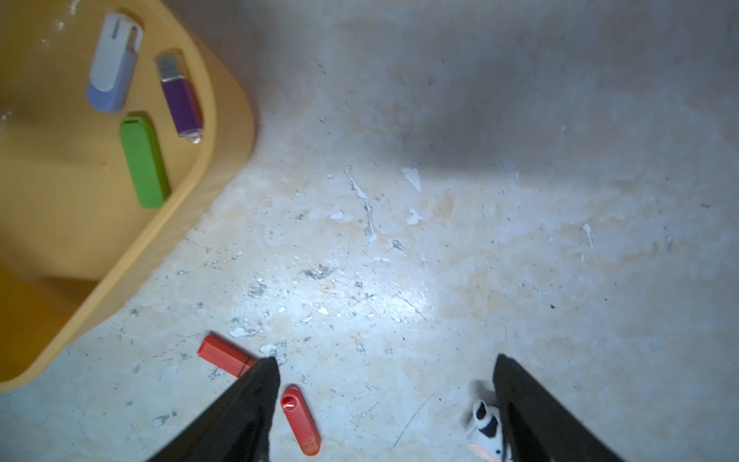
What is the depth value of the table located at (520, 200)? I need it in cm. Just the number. 19.7
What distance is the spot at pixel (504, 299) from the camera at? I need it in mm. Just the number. 213
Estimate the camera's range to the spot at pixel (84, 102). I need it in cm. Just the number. 18.2
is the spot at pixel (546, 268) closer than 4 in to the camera No
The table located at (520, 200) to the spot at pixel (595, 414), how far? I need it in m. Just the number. 0.202
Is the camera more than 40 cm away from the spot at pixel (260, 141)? No
